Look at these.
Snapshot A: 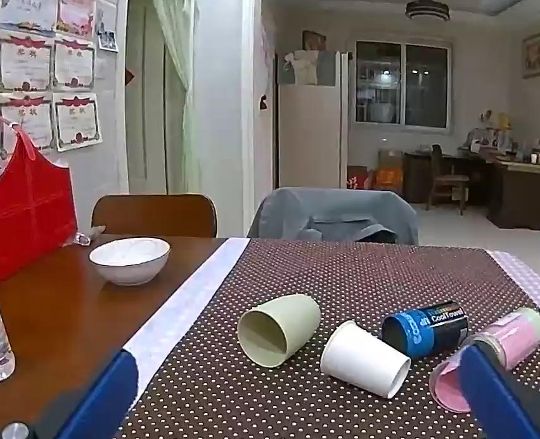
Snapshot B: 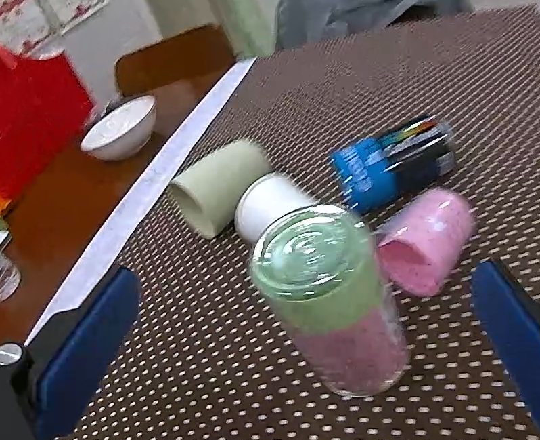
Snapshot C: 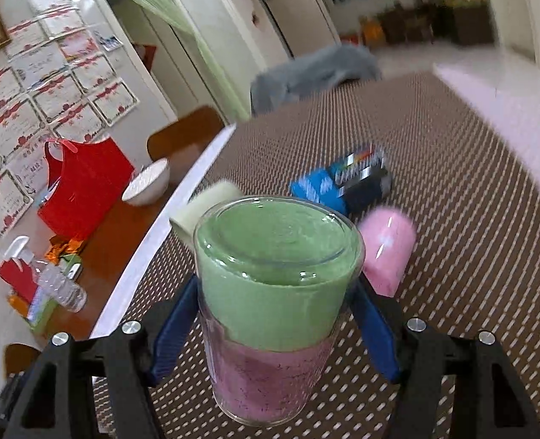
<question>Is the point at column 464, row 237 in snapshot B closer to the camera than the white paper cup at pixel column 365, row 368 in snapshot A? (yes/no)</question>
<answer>yes</answer>
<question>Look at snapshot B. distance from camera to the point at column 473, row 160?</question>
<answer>around 0.390m</answer>
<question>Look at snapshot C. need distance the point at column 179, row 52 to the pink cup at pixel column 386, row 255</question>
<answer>around 2.493m</answer>
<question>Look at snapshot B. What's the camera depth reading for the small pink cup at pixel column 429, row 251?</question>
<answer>around 0.278m</answer>
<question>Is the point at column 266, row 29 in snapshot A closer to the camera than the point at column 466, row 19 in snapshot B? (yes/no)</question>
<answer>no</answer>
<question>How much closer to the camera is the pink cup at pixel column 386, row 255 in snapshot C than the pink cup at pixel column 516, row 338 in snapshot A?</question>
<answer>0.205m</answer>
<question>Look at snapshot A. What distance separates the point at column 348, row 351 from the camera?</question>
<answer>around 0.411m</answer>
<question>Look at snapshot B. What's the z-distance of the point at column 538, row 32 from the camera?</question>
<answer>around 0.508m</answer>
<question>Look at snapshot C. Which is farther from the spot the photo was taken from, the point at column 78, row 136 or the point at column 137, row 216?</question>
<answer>the point at column 78, row 136</answer>
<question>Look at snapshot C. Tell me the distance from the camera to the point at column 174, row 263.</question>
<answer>around 0.403m</answer>
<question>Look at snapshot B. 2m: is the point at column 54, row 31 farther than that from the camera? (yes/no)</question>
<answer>no</answer>
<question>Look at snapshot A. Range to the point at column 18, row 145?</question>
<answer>around 0.770m</answer>
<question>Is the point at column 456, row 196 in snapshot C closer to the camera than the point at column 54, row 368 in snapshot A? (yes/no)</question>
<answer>yes</answer>
